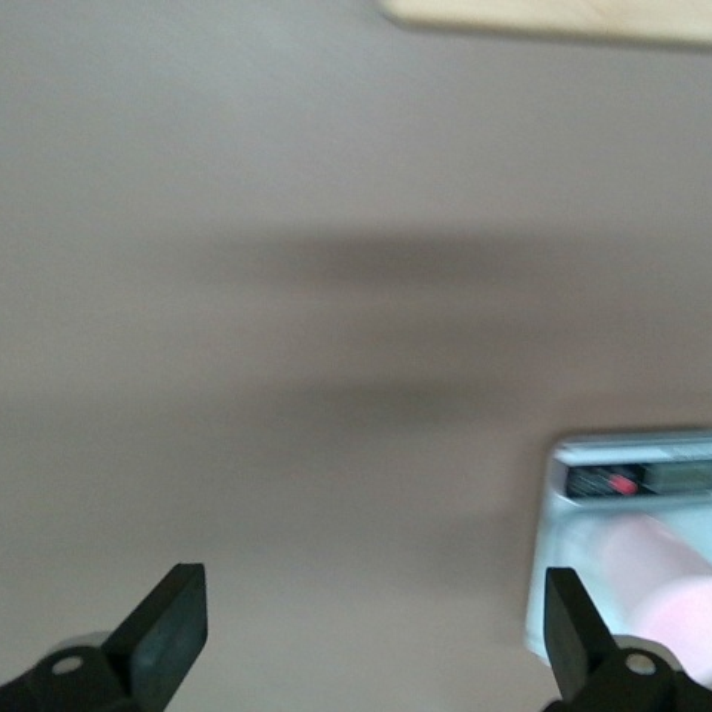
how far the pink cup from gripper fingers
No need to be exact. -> 9 inches.
